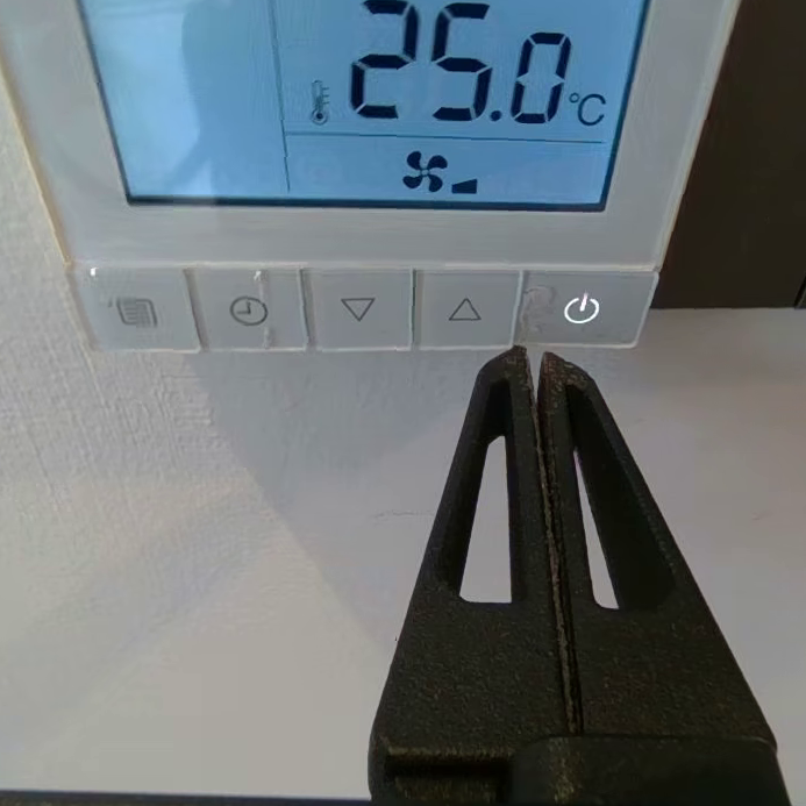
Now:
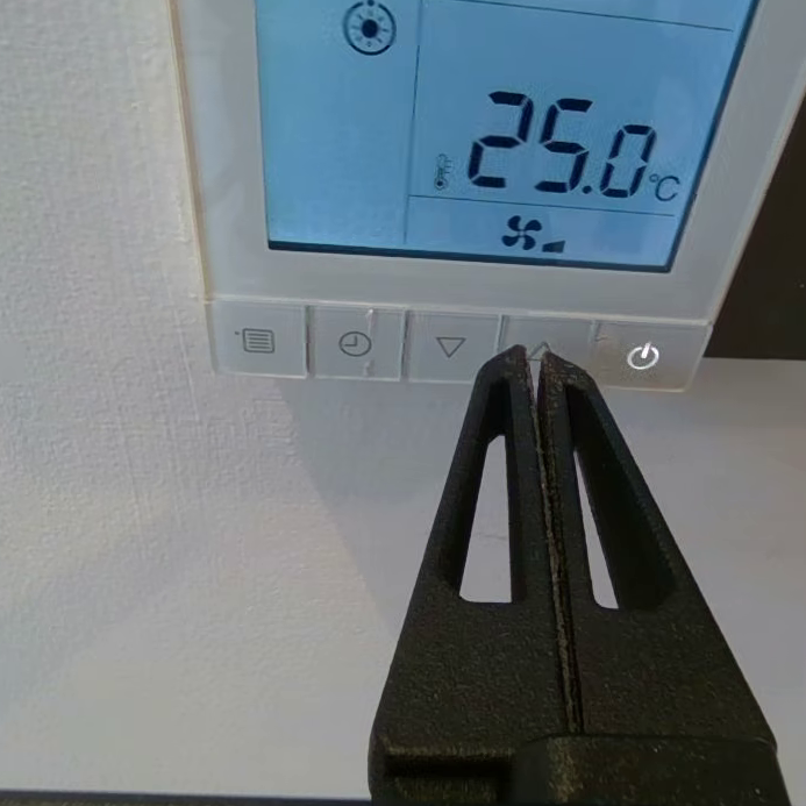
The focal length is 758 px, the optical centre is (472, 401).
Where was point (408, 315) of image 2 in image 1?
[304, 275]
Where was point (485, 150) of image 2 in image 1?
[368, 73]
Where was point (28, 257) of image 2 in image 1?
out of view
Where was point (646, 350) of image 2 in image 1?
[584, 302]
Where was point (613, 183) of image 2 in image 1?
[526, 106]
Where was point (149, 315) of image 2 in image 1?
[27, 289]
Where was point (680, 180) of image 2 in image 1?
[606, 99]
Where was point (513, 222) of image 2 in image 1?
[413, 159]
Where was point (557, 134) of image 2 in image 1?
[452, 48]
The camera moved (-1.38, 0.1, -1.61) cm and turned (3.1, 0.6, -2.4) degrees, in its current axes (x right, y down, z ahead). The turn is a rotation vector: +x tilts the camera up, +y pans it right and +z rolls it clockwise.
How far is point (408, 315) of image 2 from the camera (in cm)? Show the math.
Same point in image 1: (304, 275)
Lens distortion: small
With the camera's turn undone = (304, 275) rotated by (-3.1, -0.6, 2.4) degrees = (302, 310)
Shift in x = 302 - 408 = -106 px
Pixels from centre = 302 - 472 = -170 px
Depth = (focal length · move right - pixels from centre · move ahead) / shift = (758 · (-1.38) - (-170) · (-1.61)) / (-106) = (-1046.04 - 273.7) / (-106) = -1319.74 / (-106) = 12.5 cm
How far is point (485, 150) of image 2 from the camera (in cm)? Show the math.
Same point in image 1: (368, 73)
Lens distortion: small
With the camera's turn undone = (368, 73) rotated by (-3.1, -0.6, 2.4) degrees = (375, 116)
Shift in x = 375 - 485 = -110 px
Pixels from centre = 375 - 472 = -97 px
Depth = (focal length · move right - pixels from centre · move ahead) / shift = (758 · (-1.38) - (-97) · (-1.61)) / (-110) = (-1046.04 - 156.17) / (-110) = -1202.21 / (-110) = 10.9 cm
